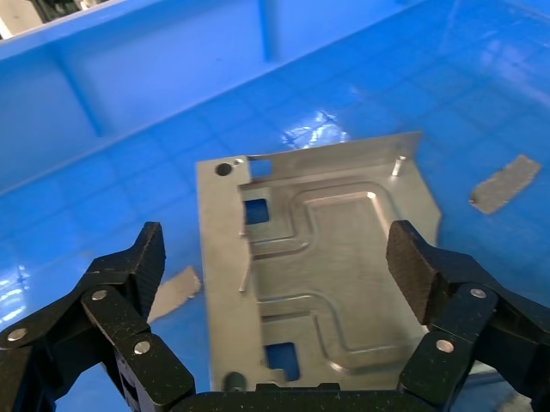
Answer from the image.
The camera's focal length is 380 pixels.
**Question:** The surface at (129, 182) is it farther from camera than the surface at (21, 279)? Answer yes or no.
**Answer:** yes

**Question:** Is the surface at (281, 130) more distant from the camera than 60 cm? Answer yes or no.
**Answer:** no

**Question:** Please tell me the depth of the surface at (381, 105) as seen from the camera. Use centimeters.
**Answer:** approximately 32.7 cm

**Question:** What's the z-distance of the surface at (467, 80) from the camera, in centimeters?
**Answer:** approximately 34.1 cm

